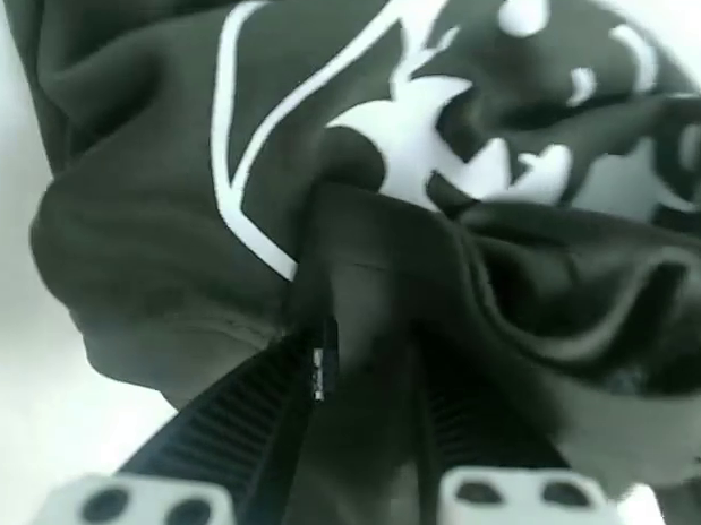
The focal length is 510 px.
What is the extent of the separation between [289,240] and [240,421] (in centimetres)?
4.5

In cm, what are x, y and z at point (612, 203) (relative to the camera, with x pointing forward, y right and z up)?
(12.3, 6.4, 1.4)

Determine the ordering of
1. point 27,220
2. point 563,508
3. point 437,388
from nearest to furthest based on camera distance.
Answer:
point 563,508, point 437,388, point 27,220

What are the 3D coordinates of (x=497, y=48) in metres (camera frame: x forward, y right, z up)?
(0.114, 0.033, 0.048)

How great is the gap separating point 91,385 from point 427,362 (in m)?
0.111

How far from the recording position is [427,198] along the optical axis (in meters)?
0.126

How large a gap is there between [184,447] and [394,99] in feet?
0.280

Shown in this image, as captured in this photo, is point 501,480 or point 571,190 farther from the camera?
point 571,190

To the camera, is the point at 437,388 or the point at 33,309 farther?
the point at 33,309

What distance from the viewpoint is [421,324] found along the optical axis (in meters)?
0.119

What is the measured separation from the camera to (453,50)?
0.374ft

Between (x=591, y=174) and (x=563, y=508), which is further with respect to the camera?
(x=591, y=174)

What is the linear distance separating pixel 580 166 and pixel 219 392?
3.79 inches

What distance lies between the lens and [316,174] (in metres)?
0.123

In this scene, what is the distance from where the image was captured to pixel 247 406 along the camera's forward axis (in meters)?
0.100

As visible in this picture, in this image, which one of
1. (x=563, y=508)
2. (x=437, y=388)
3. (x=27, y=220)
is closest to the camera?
(x=563, y=508)

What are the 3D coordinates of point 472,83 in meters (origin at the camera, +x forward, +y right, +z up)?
(0.118, 0.028, 0.042)

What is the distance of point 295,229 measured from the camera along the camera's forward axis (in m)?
0.124

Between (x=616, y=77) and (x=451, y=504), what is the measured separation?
0.104 metres

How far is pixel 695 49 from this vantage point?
0.130 meters

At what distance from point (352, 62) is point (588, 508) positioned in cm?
9.3

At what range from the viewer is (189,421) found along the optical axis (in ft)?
0.311

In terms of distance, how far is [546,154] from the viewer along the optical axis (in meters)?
0.119
